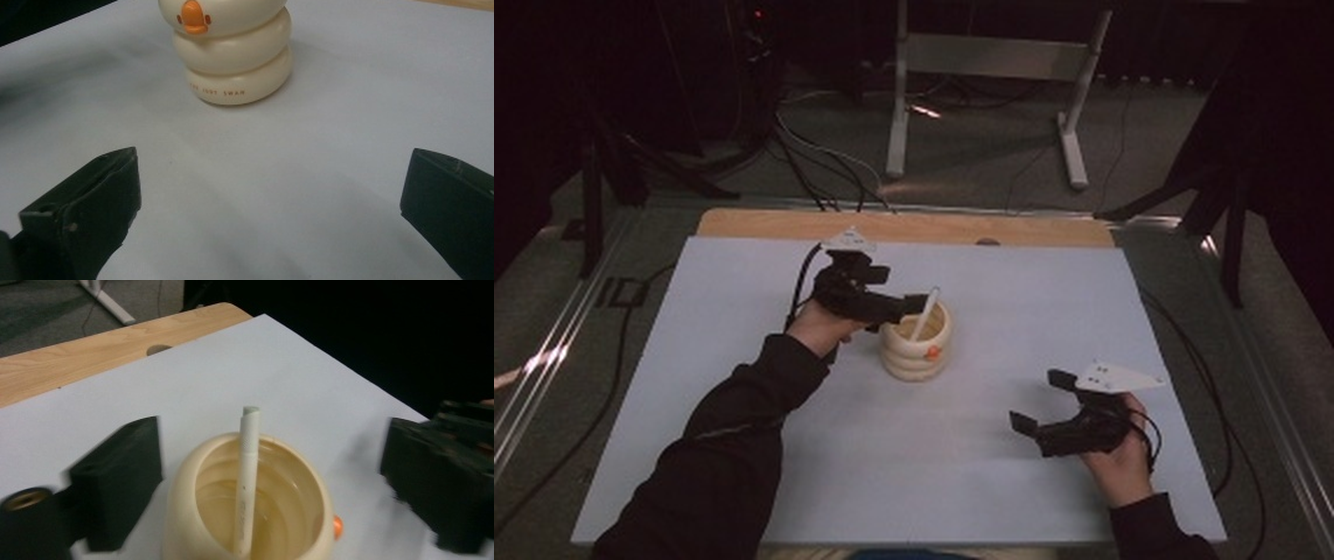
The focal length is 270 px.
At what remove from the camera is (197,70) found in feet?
0.72

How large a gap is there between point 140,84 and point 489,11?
0.38 metres

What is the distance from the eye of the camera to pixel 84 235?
60 mm

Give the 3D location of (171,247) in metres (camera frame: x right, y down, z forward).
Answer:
(-0.047, 0.066, 0.163)

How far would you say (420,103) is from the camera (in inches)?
8.42

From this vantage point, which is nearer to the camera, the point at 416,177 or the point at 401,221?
the point at 416,177

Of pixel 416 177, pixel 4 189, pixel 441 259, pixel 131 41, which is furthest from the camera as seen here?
pixel 131 41

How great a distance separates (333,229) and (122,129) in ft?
0.65

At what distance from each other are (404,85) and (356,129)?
0.07m

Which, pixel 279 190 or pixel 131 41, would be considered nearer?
pixel 279 190

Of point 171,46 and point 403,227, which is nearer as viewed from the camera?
point 403,227

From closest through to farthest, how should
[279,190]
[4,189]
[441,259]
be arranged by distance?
1. [441,259]
2. [279,190]
3. [4,189]

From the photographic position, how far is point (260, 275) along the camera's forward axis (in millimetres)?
145

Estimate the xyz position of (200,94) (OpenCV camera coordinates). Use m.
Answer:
(-0.042, -0.041, 0.240)

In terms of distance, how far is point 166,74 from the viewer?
0.30 metres

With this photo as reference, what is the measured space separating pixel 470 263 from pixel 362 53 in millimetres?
244

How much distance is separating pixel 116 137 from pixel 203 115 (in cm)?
8.1

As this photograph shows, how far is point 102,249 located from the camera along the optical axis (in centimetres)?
6.7

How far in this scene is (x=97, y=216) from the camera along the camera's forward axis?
65 mm

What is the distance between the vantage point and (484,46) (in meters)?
0.25

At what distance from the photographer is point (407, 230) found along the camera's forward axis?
15.0 cm

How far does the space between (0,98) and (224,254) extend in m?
0.35

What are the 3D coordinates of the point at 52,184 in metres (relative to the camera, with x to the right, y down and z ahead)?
(-0.156, 0.036, 0.211)
